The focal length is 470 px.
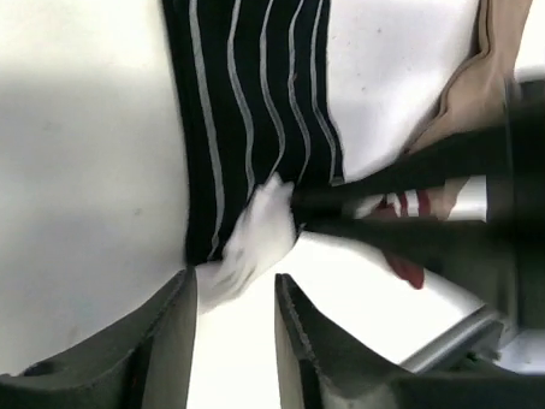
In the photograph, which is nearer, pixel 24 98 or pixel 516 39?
pixel 24 98

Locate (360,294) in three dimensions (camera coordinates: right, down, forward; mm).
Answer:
(56, 58, 303)

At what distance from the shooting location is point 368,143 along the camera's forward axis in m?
0.274

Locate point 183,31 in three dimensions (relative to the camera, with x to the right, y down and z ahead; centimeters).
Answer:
(-3.1, -6.0, 16.4)

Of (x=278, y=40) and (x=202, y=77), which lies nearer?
(x=202, y=77)

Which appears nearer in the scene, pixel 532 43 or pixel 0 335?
pixel 0 335

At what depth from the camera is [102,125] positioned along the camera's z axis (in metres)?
0.156

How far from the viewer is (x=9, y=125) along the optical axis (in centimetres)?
13.4

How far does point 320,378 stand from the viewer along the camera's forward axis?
0.069 metres

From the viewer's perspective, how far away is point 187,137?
0.582ft

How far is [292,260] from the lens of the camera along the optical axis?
245 millimetres

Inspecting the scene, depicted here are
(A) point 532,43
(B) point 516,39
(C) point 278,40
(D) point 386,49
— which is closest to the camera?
(C) point 278,40

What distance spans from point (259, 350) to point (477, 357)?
1.081ft

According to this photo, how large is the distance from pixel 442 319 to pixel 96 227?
34.3cm

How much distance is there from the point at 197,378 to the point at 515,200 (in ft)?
0.502

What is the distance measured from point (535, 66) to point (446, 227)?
378 mm

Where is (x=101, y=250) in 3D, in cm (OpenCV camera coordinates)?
(-6.1, 1.6, 16.4)

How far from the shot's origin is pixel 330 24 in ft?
0.751

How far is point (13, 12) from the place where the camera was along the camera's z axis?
0.427 ft

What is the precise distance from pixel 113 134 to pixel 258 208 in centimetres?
6.6

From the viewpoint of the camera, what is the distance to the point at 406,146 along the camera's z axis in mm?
305

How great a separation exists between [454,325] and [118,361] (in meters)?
0.423

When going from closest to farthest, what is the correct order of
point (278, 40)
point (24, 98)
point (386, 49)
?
1. point (24, 98)
2. point (278, 40)
3. point (386, 49)
